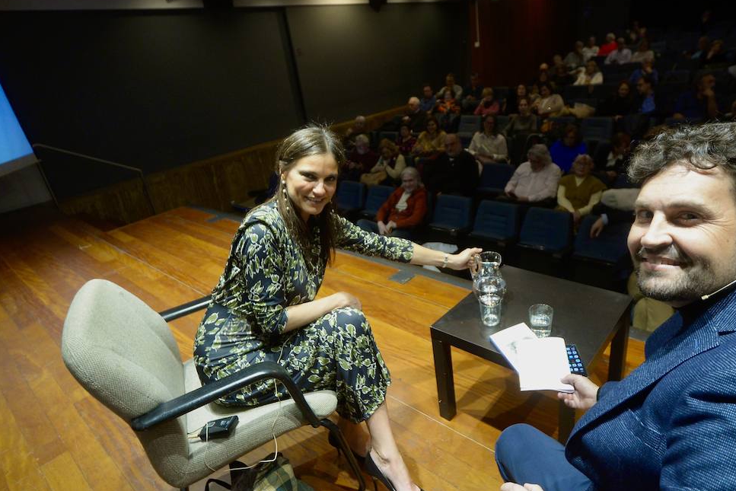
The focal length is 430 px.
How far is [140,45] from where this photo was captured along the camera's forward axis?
6308mm

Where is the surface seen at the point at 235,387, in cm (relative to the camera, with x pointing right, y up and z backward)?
(-33, -37, -116)

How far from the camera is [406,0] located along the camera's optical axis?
9.56 m

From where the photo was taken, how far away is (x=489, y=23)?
1083 cm

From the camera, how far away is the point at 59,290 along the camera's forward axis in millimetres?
3564

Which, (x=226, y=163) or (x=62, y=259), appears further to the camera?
(x=226, y=163)

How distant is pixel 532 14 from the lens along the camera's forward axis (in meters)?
11.5

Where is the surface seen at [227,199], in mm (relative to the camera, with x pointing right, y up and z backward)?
(-2260, 758, -7307)

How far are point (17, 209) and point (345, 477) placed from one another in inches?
238

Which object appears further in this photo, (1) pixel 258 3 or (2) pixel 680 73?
(1) pixel 258 3

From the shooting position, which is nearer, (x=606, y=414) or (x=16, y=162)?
(x=606, y=414)

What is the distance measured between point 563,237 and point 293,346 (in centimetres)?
238

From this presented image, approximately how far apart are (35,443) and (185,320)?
0.92m

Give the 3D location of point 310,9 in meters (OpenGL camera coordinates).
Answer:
(-1.00, 4.34, -7.97)

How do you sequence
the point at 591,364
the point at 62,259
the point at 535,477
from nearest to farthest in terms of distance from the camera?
the point at 535,477, the point at 591,364, the point at 62,259

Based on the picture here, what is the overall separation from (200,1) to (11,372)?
236 inches

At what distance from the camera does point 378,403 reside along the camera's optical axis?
1.41 m

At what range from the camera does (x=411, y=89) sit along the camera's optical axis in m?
10.3

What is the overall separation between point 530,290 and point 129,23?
22.1 feet

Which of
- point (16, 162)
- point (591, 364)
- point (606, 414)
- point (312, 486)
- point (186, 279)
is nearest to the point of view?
point (606, 414)

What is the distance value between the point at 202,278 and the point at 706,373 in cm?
329

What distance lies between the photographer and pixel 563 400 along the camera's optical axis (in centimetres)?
126

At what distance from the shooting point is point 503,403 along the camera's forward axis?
5.98 feet
